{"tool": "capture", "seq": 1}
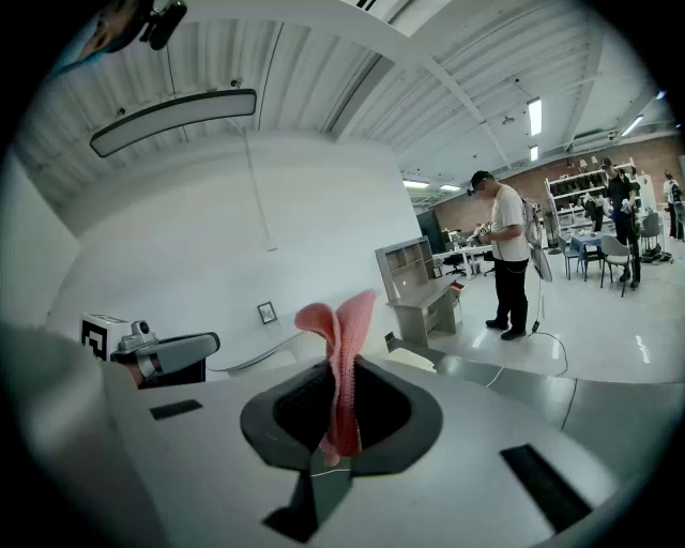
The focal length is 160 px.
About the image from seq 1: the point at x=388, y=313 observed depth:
1.80 m
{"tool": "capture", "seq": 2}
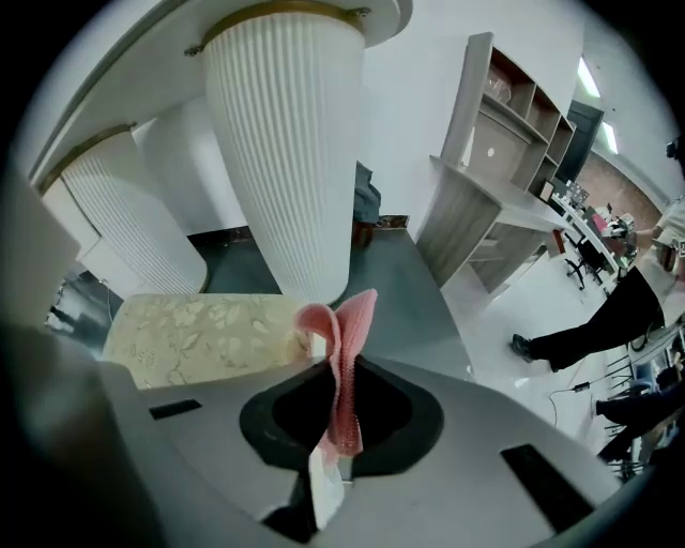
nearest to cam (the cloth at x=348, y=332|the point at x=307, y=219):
the cloth at x=348, y=332
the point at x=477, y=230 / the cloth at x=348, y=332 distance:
0.70 m
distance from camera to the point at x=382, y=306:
0.63 m
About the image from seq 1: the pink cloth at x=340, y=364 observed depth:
0.10 m
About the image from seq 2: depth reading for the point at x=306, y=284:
0.48 m
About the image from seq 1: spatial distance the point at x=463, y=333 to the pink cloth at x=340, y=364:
2.45 m
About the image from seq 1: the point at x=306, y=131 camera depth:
1.50 m
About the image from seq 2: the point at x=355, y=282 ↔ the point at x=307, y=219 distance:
0.43 m
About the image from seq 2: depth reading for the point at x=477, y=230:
0.52 m
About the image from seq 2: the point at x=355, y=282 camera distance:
0.69 m
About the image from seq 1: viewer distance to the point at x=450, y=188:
4.32 m
